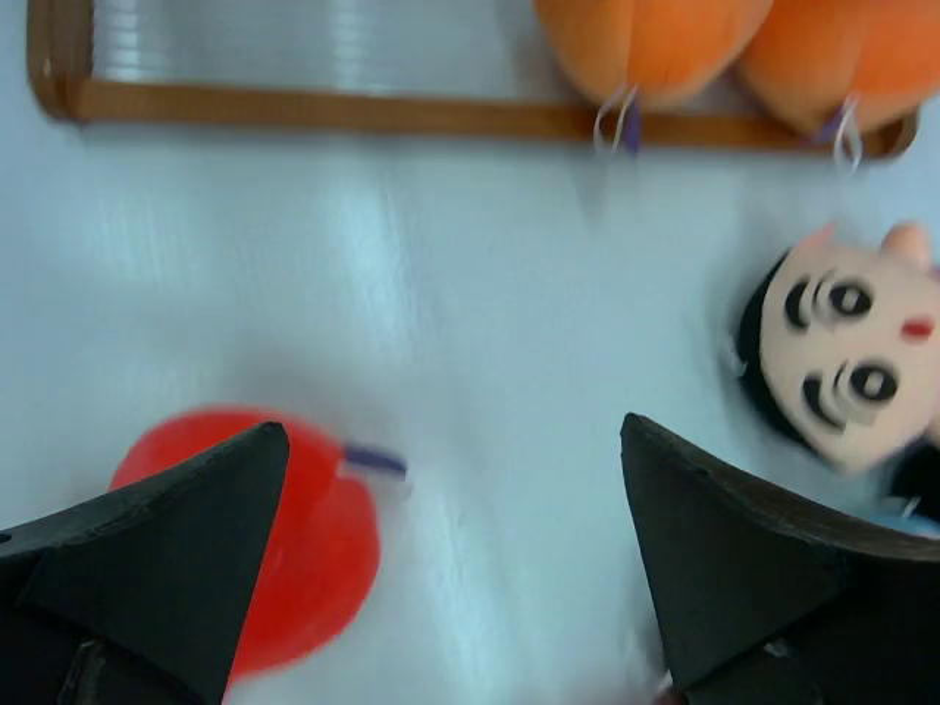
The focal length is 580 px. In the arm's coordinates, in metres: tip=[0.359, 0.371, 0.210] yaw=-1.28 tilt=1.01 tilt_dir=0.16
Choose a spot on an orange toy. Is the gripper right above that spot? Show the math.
Orange toy: at (824, 58)
Where the gripper would land: (404, 430)
Gap right in the picture ≈ 0.197 m
Gap up in the picture ≈ 0.178 m
Picture right, in the arm's axes = (cos(yaw), sin(yaw)) = (cos(-1.28), sin(-1.28)) = (0.287, -0.958)
Picture up, in the arm's axes = (-sin(yaw), cos(yaw)) = (0.958, 0.287)
Move = gap right × picture right + gap up × picture up = 0.197 × (0.287, -0.958) + 0.178 × (0.958, 0.287) = (0.227, -0.138) m
Target = tip + move = (0.359, 0.371) + (0.227, -0.138) = (0.586, 0.233) m
Distance to move = √(0.227² + (-0.138)²) = 0.266 m
Lined up (within 0.02 m)? 0.266 ≥ 0.02, so no
